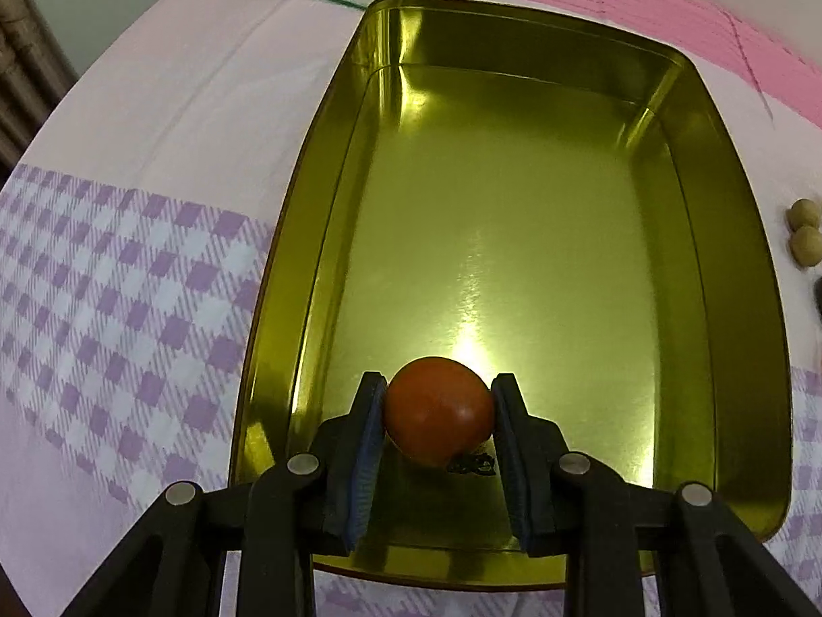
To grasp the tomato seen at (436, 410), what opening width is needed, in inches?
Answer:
~1.2in
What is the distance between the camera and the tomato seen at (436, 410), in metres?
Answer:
~0.105m
